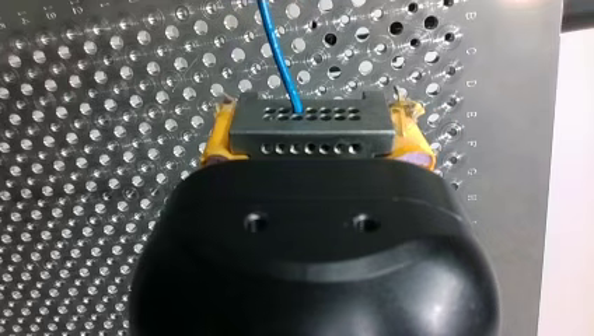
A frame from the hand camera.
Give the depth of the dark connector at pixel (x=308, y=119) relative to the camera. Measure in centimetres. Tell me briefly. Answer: The dark connector at pixel (x=308, y=119) appears at a camera distance of 12.6 centimetres.
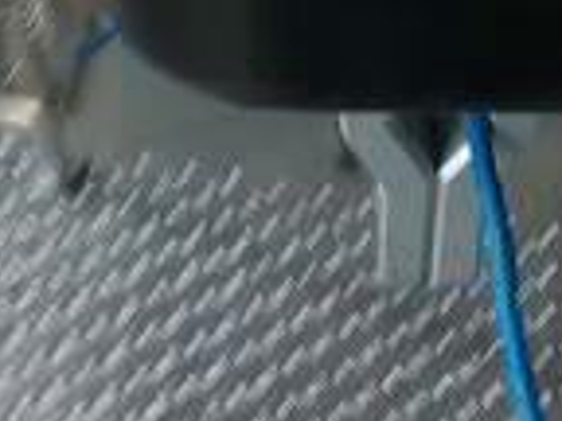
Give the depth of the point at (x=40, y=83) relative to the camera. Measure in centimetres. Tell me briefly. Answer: The point at (x=40, y=83) appears at a camera distance of 48.0 centimetres.
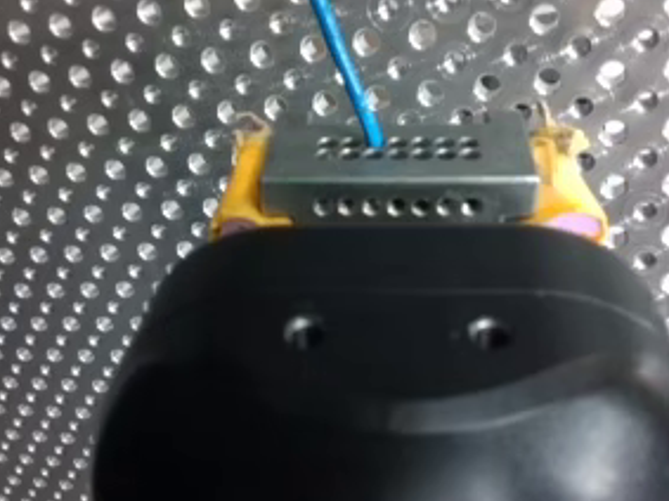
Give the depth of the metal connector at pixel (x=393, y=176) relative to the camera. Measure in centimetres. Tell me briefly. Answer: The metal connector at pixel (x=393, y=176) appears at a camera distance of 11.8 centimetres.
